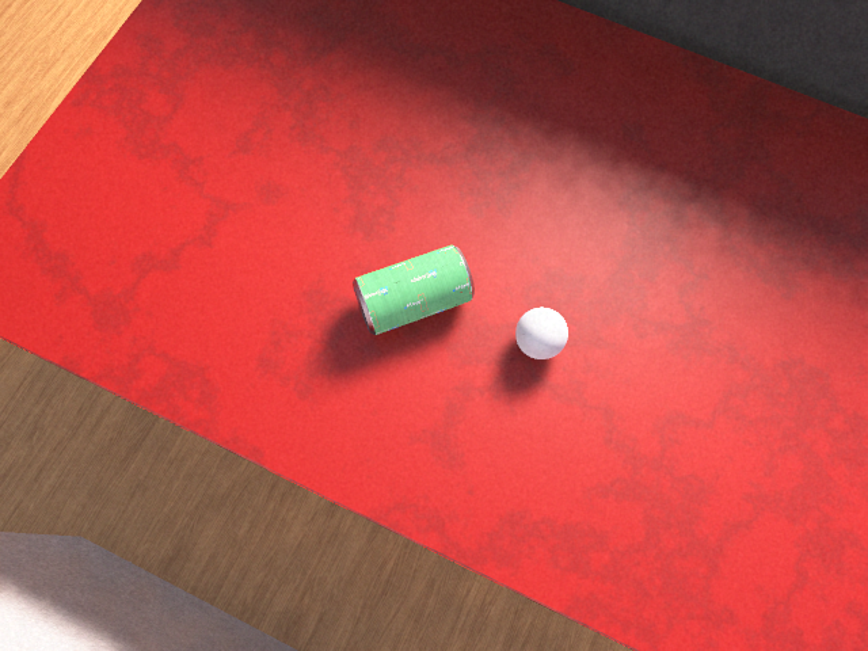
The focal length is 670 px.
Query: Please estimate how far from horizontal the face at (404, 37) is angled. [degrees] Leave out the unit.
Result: 0
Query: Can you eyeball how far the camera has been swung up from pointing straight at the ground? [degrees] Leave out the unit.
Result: 19
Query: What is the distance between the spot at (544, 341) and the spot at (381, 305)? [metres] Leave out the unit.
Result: 0.17
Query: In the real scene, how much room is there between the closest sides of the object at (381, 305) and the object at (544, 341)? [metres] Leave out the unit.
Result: 0.06
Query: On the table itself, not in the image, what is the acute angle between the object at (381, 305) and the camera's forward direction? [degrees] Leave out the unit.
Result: 64
